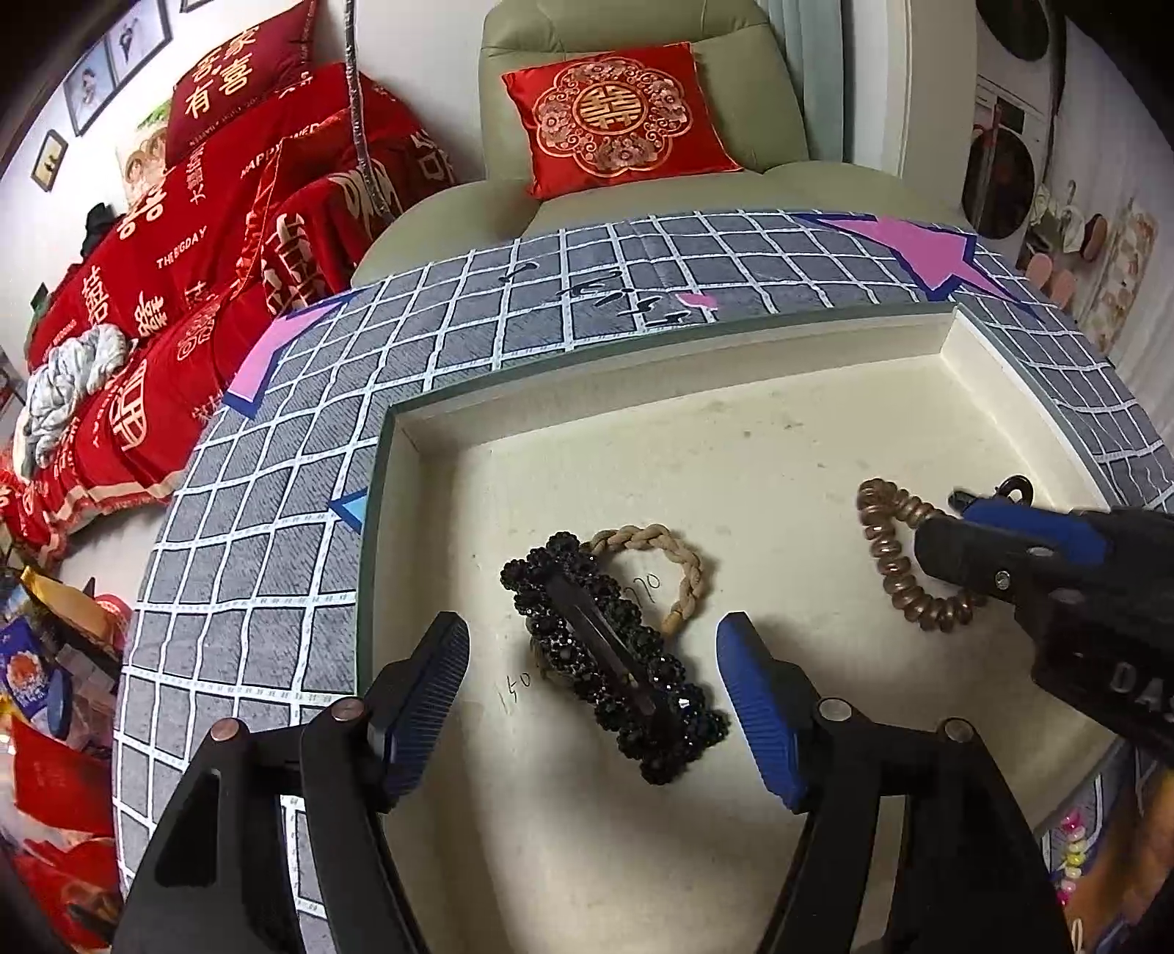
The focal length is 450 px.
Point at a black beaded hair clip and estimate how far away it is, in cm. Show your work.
Position in the image: (613, 660)
Edges: (571, 688), (644, 626)
Span in the image = sqrt((644 - 571)**2 + (688 - 626)**2) = 96 px
Real span ~ 2.7 cm
Depth = focal length * real span / span in the image = 450 * 2.7 / 96 = 12.7 cm
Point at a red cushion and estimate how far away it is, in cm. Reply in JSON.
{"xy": [621, 117], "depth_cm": 63.7}
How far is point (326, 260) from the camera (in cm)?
60.9
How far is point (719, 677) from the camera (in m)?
0.125
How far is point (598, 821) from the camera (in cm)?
10.6
